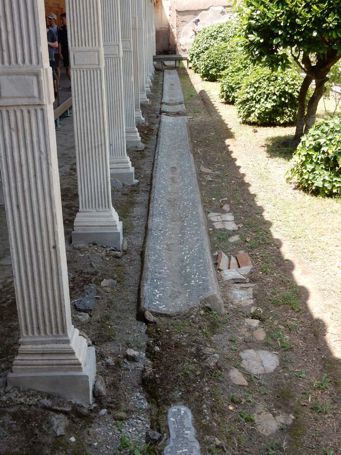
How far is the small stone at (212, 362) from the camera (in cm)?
273.5
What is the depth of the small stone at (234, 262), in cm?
361.3
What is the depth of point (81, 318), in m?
3.093
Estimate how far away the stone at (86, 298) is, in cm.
330.0
